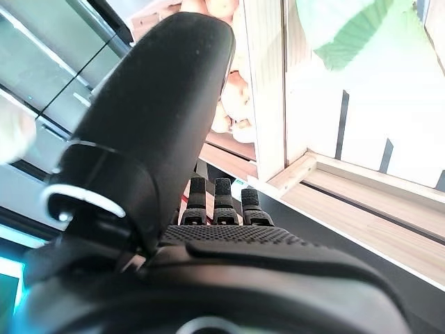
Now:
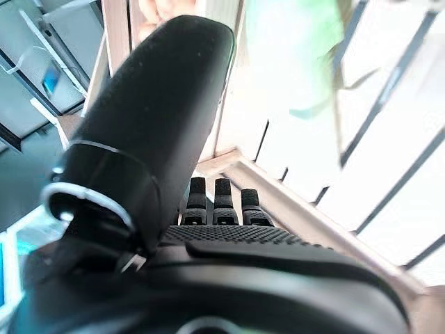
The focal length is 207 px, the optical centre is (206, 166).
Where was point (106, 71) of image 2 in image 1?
hidden
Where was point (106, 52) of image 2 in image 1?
hidden
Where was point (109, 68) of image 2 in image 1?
hidden
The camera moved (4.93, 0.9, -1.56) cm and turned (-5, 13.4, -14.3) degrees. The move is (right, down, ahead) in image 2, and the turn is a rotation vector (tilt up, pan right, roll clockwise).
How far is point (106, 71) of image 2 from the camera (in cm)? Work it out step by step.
In image 1: hidden, so can't triangulate
Depth ≈ 52.9 cm
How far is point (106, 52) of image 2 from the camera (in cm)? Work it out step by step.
In image 1: hidden, so can't triangulate
Depth ≈ 50.4 cm
